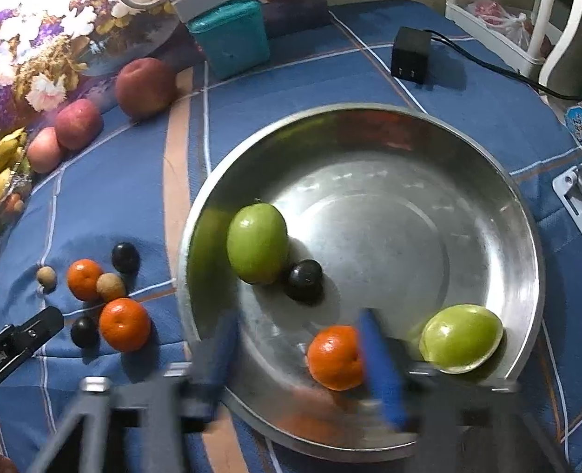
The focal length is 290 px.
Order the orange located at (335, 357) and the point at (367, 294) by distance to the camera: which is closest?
orange located at (335, 357)
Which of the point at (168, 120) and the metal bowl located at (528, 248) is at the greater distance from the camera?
point at (168, 120)
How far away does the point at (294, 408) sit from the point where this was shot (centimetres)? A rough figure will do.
14
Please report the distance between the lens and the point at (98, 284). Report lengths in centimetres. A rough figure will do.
19
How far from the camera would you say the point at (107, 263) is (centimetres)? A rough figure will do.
22
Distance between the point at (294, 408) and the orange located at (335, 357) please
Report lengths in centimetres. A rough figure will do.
4
